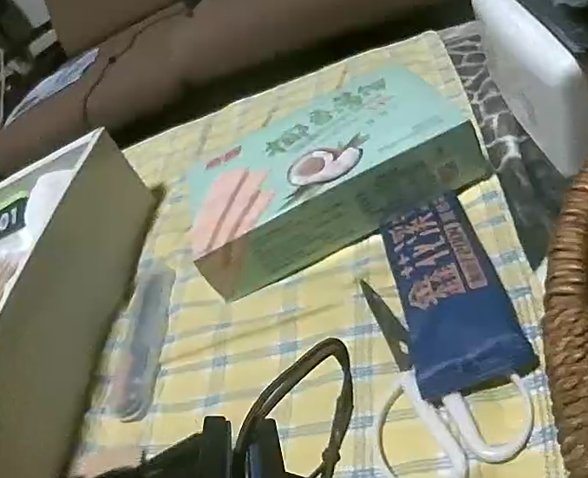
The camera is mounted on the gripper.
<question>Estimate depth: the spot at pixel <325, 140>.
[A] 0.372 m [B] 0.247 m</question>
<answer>[A] 0.372 m</answer>
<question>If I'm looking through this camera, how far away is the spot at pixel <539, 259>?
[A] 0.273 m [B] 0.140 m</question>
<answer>[A] 0.273 m</answer>
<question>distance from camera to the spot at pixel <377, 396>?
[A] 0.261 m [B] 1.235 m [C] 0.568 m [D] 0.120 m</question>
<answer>[A] 0.261 m</answer>
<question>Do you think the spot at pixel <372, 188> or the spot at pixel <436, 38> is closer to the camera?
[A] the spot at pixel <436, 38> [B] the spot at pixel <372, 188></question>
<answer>[B] the spot at pixel <372, 188></answer>
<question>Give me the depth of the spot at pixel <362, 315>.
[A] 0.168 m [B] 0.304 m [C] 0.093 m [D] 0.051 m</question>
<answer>[B] 0.304 m</answer>
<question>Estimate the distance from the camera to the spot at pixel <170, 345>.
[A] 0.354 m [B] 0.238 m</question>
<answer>[A] 0.354 m</answer>
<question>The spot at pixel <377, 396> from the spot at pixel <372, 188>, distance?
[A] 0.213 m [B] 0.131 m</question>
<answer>[B] 0.131 m</answer>
